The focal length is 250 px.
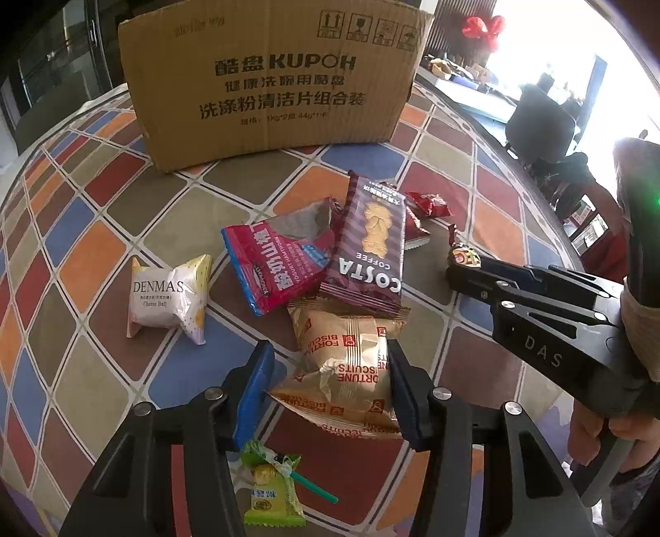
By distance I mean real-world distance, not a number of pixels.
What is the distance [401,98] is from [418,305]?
17.7 cm

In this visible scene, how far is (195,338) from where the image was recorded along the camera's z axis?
0.121m

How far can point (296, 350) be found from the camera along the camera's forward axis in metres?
0.136

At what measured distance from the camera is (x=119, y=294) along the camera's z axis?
133 mm

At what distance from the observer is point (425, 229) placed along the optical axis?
18.5 centimetres

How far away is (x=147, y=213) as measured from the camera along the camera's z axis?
0.163 metres

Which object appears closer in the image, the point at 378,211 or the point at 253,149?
the point at 378,211

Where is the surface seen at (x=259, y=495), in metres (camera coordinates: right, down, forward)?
(-0.032, 0.103, 0.086)

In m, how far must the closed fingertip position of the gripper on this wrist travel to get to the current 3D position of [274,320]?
0.034

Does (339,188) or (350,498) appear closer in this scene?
(350,498)

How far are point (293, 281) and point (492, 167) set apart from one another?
0.304 metres

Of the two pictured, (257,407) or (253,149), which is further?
(253,149)

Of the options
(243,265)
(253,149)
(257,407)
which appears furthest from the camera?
(253,149)

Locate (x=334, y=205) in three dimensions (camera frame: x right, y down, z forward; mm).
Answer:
(5, -46, 150)

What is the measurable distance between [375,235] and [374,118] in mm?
133

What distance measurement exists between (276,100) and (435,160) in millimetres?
174

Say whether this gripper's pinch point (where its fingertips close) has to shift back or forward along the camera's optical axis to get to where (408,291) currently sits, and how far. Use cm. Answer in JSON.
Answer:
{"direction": "forward", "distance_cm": 3.0}

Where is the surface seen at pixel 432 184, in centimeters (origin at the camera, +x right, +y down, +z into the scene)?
(9.9, -9.1, 21.3)

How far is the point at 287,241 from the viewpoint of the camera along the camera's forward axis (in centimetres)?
13.4

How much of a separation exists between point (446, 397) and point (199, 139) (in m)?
0.225

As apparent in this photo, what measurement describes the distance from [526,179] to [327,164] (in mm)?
301

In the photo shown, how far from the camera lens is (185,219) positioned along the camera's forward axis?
0.164 metres

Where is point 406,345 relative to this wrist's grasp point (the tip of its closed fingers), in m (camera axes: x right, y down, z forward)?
(0.048, 0.004, 0.014)

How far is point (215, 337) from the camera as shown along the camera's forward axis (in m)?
0.133

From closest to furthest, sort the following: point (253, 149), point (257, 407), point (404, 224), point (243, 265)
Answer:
point (257, 407) < point (243, 265) < point (404, 224) < point (253, 149)

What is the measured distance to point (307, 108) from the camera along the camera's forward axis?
0.553 feet

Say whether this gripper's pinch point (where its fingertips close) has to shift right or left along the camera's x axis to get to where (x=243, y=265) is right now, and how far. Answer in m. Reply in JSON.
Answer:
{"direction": "left", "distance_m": 0.043}
